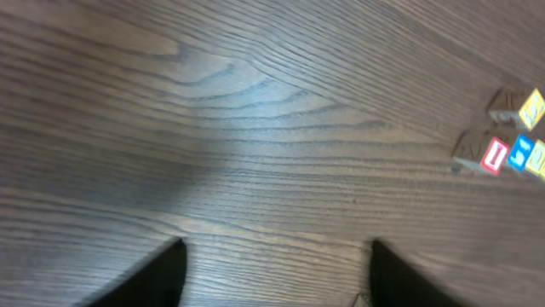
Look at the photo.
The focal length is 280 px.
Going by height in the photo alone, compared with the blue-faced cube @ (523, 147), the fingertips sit lower.
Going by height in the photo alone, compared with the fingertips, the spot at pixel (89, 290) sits lower.
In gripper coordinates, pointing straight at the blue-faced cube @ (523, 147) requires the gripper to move down.
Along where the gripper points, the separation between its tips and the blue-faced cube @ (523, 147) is 18.1 centimeters.
